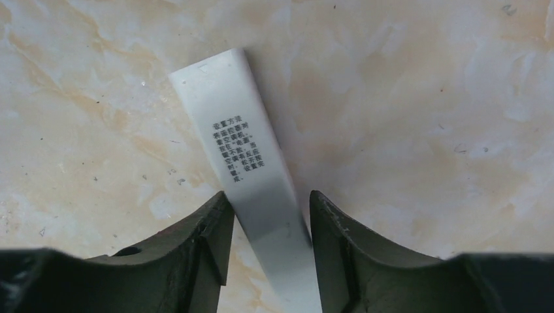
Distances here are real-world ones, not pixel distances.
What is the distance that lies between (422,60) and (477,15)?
1.15 inches

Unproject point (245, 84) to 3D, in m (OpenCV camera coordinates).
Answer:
(-0.012, -0.029, 0.109)

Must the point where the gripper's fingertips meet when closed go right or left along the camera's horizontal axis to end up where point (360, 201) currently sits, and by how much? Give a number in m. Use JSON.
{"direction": "right", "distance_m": 0.050}

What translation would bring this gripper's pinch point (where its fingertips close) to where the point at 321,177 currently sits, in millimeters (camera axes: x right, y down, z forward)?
(28, -11, 2)

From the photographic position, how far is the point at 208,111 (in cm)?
11.0

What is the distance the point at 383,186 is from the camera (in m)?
0.154

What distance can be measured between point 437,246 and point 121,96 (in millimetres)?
193

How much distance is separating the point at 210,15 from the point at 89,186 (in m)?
0.108

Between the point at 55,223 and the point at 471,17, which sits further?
the point at 55,223

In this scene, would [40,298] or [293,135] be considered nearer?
[40,298]

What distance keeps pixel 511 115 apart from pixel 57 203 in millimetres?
243

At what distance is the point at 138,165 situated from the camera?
0.145m

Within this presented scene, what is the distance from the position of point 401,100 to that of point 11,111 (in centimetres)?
18.8

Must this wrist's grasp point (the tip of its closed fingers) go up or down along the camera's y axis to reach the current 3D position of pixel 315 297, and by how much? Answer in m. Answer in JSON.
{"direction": "down", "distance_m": 0.053}

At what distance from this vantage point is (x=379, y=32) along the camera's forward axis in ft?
0.414

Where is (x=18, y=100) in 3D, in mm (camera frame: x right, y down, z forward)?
(-122, -28, 132)

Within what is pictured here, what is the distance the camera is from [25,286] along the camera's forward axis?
31 millimetres

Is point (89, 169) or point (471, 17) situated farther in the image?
point (89, 169)

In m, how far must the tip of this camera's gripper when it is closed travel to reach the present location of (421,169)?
0.083

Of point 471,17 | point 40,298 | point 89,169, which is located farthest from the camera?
point 89,169

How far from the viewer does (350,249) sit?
0.076 m

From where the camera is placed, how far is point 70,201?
0.497 ft

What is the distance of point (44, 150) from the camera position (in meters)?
0.141

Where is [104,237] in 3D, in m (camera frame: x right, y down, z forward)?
(-0.099, 0.045, 0.160)

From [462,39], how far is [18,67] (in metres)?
0.203

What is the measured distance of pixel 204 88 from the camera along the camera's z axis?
108mm

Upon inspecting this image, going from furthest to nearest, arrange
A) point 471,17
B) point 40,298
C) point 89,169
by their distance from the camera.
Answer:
point 89,169 > point 471,17 > point 40,298
